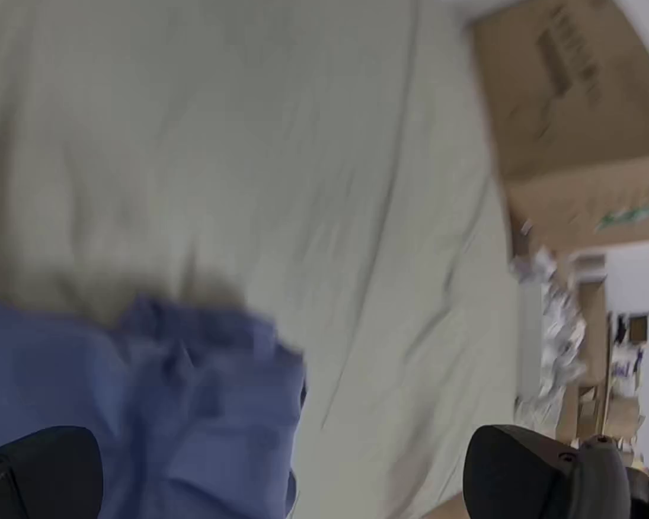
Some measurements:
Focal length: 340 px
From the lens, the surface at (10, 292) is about 12.1 cm away.
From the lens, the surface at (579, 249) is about 95.1 cm away.
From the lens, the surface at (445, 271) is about 44.5 cm away.
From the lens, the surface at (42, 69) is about 13.2 cm away.
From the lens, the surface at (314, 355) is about 26.6 cm away.
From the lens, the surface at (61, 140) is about 14.4 cm away.
